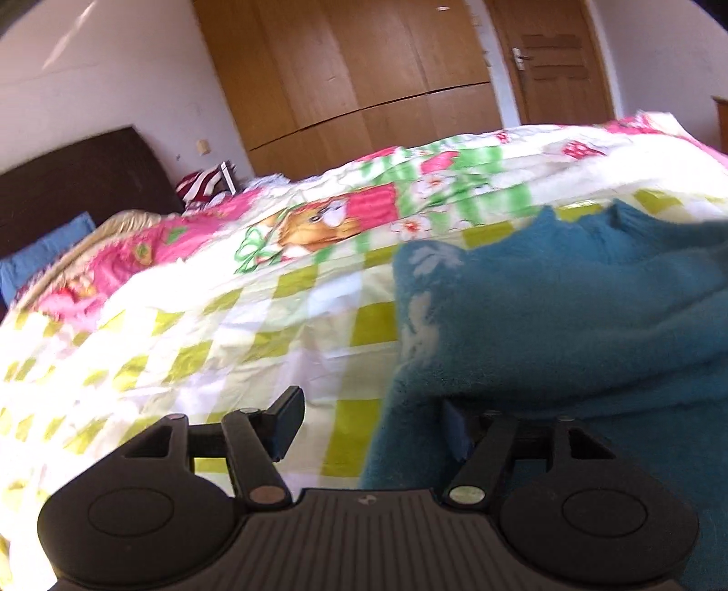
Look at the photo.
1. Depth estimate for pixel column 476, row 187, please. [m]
0.411
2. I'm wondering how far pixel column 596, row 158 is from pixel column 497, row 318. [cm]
39.3
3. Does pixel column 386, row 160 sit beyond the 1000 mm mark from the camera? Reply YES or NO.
NO
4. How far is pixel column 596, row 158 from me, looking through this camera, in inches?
13.9
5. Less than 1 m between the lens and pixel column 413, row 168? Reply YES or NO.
YES
